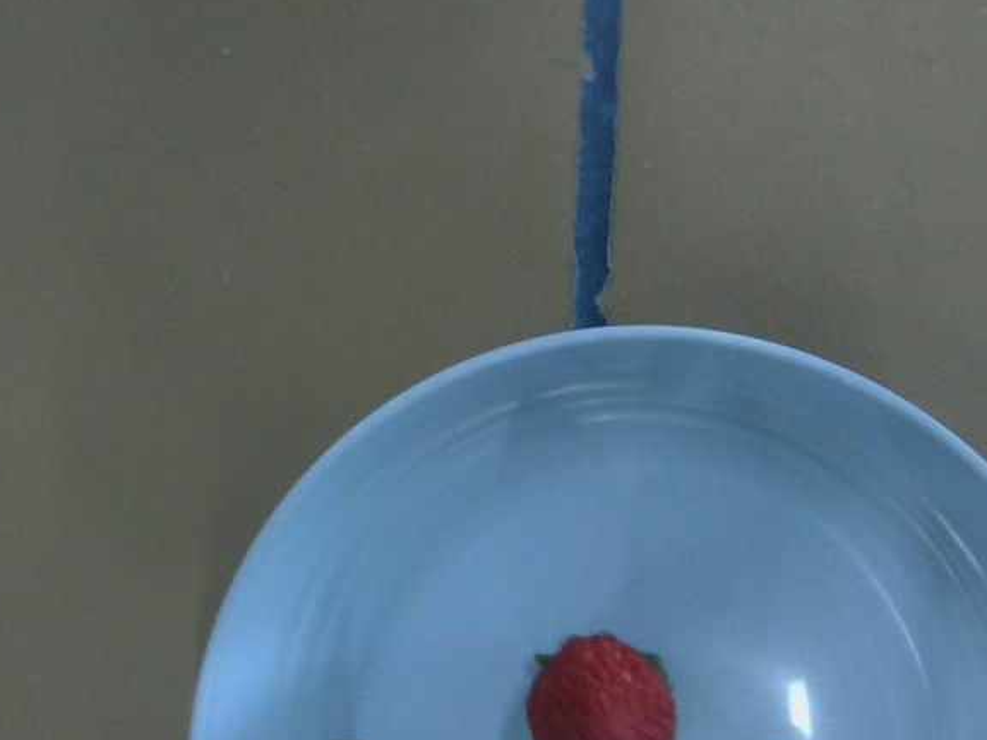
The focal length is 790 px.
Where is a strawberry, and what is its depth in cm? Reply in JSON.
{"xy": [602, 701], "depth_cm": 18.2}
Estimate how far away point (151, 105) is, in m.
0.21
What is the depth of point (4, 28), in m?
0.21
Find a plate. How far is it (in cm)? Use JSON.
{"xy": [717, 499], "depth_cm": 18.8}
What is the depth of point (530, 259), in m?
0.20
